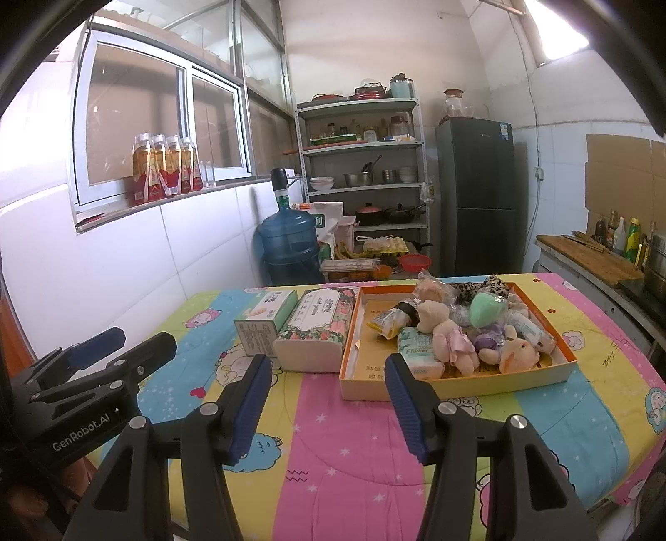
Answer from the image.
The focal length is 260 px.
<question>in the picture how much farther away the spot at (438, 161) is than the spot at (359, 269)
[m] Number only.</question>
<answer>0.86</answer>
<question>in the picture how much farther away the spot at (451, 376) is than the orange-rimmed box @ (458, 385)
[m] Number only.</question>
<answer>0.04</answer>
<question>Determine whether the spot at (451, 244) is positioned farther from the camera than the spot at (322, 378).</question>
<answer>Yes</answer>
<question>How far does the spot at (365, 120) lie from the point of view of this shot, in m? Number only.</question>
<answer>1.94</answer>
